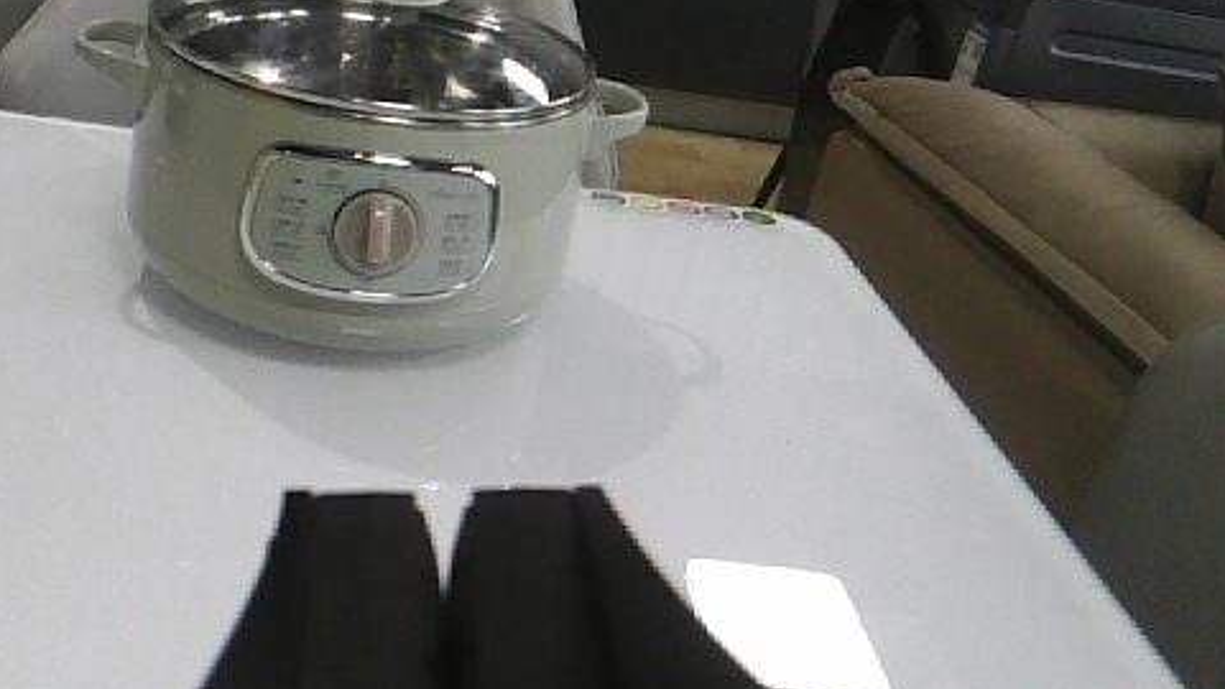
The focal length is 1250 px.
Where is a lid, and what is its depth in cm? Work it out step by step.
Location: (452, 57)
Edge pixels: (152, 32), (590, 66)
Size in pixels = sqrt((590 - 152)^2 + (66 - 32)^2) = 439 px
Real size ≈ 23.0 cm
Depth = focal length * real size / size in pixels = 1250 * 23.0 / 439 = 65.5 cm
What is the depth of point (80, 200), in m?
0.763
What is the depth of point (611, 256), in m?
0.815
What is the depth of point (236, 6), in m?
0.655
